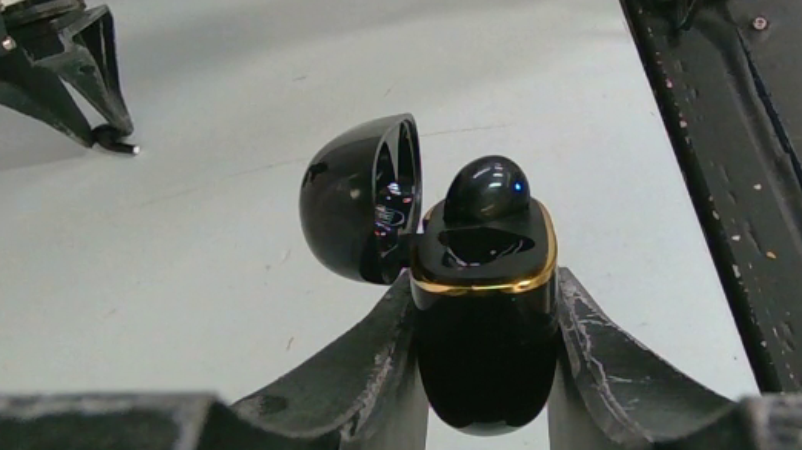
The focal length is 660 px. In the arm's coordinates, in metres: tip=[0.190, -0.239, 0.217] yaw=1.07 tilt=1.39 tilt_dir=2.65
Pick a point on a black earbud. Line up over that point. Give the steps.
Black earbud: pixel (489, 192)
Spot straight below the gripper: (494, 285)
Error right in the picture ≈ 0.001 m
Error up in the picture ≈ -0.003 m
Picture right, in the arm's axes = (cos(yaw), sin(yaw)) = (cos(1.07), sin(1.07)) = (0.480, 0.877)
Picture up, in the arm's axes = (-sin(yaw), cos(yaw)) = (-0.877, 0.480)
Move = error right · picture right + error up · picture up = 0.001 · (0.480, 0.877) + (-0.003) · (-0.877, 0.480) = (0.003, -0.001) m
Target = tip + move = (0.190, -0.239) + (0.003, -0.001) = (0.193, -0.240) m
Distance to move = √(0.003² + (-0.001)²) = 0.003 m
Lined up before moving (within 0.02 m)? 0.003 < 0.02, so yes
